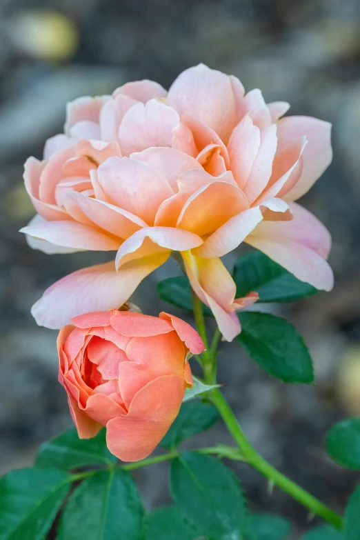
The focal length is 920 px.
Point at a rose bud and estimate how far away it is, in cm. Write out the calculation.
Position in the image: (126, 376)
Edge pixels: (121, 458), (130, 312)
Apparent span = √((130 - 121)² + (458 - 312)²) = 146 px
Physical span ≈ 4.1 cm
Depth = focal length × physical span / apparent span = 920 × 4.1 / 146 = 25.8 cm
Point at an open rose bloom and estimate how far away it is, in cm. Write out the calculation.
Position in the image: (177, 192)
Edge pixels: (23, 230), (329, 161)
Apparent span = √((329 - 23)² + (230 - 161)²) = 314 px
Physical span ≈ 9.5 cm
Depth = focal length × physical span / apparent span = 920 × 9.5 / 314 = 27.8 cm
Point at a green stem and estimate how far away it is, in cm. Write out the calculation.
Position in the image: (244, 441)
Edge pixels: (192, 294), (339, 528)
Apparent span = √((339 - 192)² + (528 - 294)²) = 276 px
Physical span ≈ 9.5 cm
Depth = focal length × physical span / apparent span = 920 × 9.5 / 276 = 31.7 cm
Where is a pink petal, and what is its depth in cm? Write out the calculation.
Position in the image: (92, 291)
Edge pixels: (32, 314), (167, 256)
Apparent span = √((167 - 32)² + (314 - 256)²) = 147 px
Physical span ≈ 4.4 cm
Depth = focal length × physical span / apparent span = 920 × 4.4 / 147 = 27.5 cm
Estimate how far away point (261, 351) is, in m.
0.309
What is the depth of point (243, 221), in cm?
26.2
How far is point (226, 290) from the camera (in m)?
0.275
